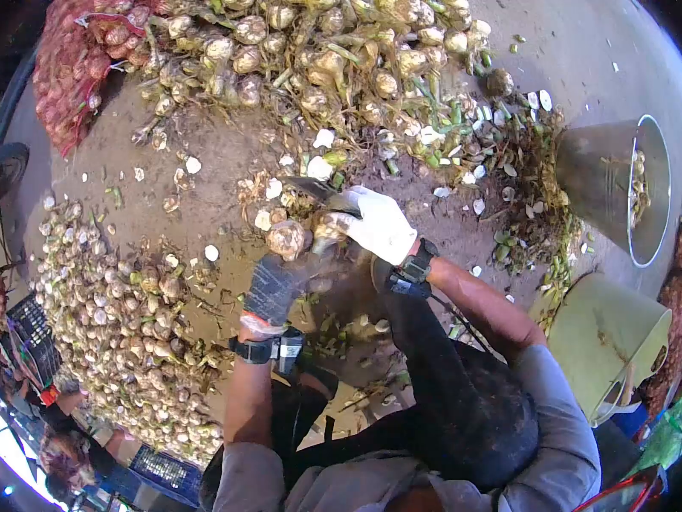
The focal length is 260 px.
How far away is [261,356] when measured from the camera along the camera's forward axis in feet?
1.139

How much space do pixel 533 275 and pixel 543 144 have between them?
0.358 meters

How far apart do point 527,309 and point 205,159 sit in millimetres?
953

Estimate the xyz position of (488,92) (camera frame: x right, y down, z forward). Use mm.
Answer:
(327, -365, 429)

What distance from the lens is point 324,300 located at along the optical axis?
608mm

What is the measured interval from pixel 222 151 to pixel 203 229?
187 mm

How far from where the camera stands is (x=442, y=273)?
335 millimetres

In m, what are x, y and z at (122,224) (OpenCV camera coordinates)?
(-0.623, -0.094, 0.551)

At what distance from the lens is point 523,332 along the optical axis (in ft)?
0.979

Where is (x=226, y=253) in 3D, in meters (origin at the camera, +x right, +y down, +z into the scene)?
(-0.269, -0.007, 0.574)

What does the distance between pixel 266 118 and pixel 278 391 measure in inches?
25.36

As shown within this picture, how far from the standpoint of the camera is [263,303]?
1.088 feet

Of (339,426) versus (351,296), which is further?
(339,426)

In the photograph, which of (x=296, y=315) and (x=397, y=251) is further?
(x=296, y=315)

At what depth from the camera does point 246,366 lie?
0.337 m

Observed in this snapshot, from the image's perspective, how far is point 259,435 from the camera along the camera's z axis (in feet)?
1.077

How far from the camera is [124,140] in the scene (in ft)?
1.530

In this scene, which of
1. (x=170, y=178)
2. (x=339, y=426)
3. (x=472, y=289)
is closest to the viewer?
(x=472, y=289)

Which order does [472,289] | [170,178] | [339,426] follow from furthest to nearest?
[339,426] > [170,178] > [472,289]

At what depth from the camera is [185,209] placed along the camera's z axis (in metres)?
0.538

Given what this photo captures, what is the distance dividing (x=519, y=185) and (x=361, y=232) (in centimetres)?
43.7

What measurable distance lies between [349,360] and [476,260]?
16.91 inches

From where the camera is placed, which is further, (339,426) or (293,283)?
(339,426)
